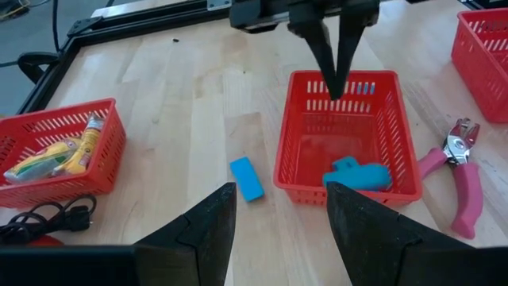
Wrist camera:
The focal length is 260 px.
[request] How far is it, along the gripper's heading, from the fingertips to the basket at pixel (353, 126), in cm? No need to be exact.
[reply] 20
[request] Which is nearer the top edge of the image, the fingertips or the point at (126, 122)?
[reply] the point at (126, 122)
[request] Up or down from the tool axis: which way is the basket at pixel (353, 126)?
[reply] down
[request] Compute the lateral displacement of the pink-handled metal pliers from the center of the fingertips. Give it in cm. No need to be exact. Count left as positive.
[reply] -20
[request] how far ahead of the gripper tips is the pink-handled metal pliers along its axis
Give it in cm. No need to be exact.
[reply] 16
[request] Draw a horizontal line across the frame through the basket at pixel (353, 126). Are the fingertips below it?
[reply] yes
